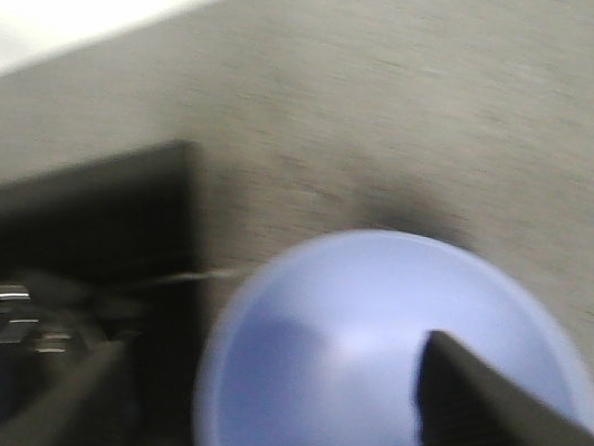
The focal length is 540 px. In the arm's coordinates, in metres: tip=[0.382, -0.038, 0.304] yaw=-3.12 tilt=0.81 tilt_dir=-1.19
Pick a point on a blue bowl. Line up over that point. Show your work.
Blue bowl: pixel (308, 415)
Going straight down, the gripper lands at: (405, 413)
Gap right in the picture ≈ -0.046 m
Gap up in the picture ≈ 0.001 m
Picture right, in the arm's axes = (cos(yaw), sin(yaw)) = (cos(-3.12), sin(-3.12)) = (-1.000, -0.022)
Picture up, in the arm's axes = (-sin(yaw), cos(yaw)) = (0.022, -1.000)
Move = gap right * picture right + gap up * picture up = -0.046 * (-1.000, -0.022) + 0.001 * (0.022, -1.000) = (0.046, 0.000) m
Goal = tip + move = (0.382, -0.038) + (0.046, 0.000) = (0.428, -0.038) m
Distance to move = sqrt(0.046^2 + 0.000^2) = 0.046 m
Already lined up (within 0.02 m)? 0.046 >= 0.02, so no
